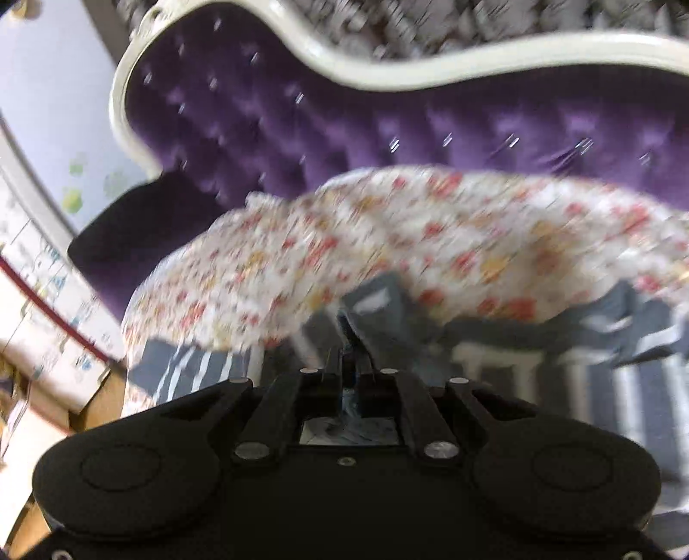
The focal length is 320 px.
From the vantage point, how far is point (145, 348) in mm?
403

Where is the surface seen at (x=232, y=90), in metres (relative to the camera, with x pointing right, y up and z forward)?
(-0.217, 0.357, 0.495)

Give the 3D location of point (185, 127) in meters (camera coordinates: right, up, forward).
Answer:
(-0.335, 0.318, 0.545)

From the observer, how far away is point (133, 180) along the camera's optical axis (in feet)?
2.236

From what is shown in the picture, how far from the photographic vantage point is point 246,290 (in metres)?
0.402

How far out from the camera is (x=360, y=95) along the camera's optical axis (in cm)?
44.2

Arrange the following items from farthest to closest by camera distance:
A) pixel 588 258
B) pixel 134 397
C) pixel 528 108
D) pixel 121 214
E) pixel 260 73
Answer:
pixel 121 214 → pixel 260 73 → pixel 134 397 → pixel 528 108 → pixel 588 258

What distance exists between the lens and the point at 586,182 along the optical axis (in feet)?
0.925

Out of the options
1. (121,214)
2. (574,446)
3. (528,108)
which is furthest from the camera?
(121,214)

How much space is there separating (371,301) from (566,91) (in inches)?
12.49

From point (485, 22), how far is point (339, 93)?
25.8 cm

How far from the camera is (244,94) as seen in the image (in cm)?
49.8

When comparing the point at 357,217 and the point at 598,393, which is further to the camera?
the point at 357,217

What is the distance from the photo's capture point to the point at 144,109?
510 millimetres

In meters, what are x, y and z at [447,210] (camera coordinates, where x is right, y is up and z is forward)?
(0.115, 0.084, 0.358)

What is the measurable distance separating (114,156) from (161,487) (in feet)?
2.923

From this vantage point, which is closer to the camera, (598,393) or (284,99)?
(598,393)

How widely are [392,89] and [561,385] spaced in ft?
1.418

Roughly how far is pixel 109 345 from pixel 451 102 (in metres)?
1.330

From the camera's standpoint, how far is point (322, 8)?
35.9cm

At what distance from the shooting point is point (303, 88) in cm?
47.2

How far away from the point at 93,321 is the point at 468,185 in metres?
1.294
